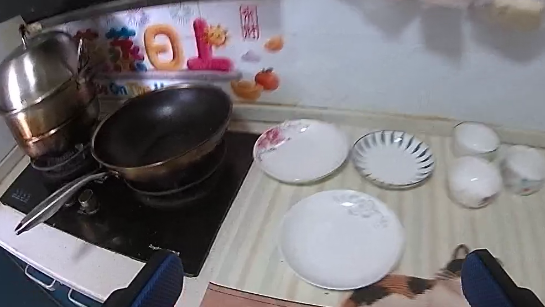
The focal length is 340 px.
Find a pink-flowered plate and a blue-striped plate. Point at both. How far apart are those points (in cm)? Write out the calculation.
Pink-flowered plate: pixel (301, 150), depth ≈ 79.4 cm
Blue-striped plate: pixel (394, 159), depth ≈ 76.2 cm
Gap in the image plane ≈ 21.4 cm
Depth gap = 79.4 - 76.2 = 3.2 cm
Total distance = sqrt(gap in the image plane^2 + depth gap^2) = sqrt(21.4^2 + 3.2^2) = 21.6 cm
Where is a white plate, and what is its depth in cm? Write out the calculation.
Position in the image: (342, 239)
Edges: (280, 240), (403, 240)
Span in pixels = 403 - 280 = 123 px
Real span ≈ 21.9 cm
Distance from the camera = focal length * real span / span in pixels = 340 * 21.9 / 123 = 60.5 cm
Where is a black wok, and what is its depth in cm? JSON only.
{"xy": [161, 131], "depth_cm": 72.7}
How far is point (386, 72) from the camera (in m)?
0.76
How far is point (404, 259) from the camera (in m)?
0.56
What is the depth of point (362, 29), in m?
0.70
